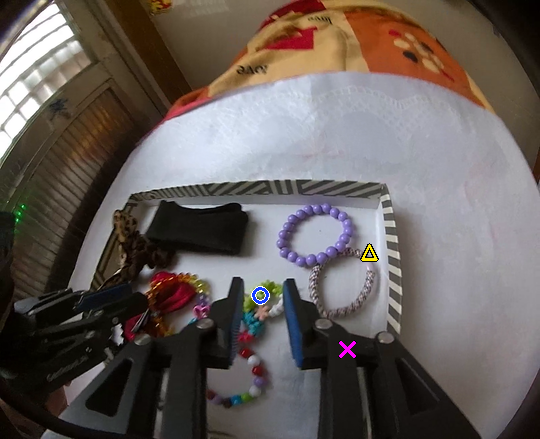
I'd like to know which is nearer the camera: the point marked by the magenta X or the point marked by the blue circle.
The point marked by the magenta X.
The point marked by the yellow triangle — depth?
16.1 centimetres.
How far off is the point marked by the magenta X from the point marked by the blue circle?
10.4 centimetres.
